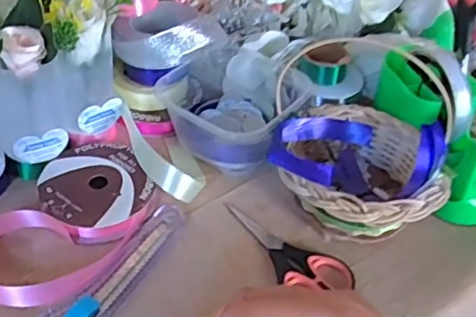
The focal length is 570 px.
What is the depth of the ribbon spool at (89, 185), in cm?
47.4
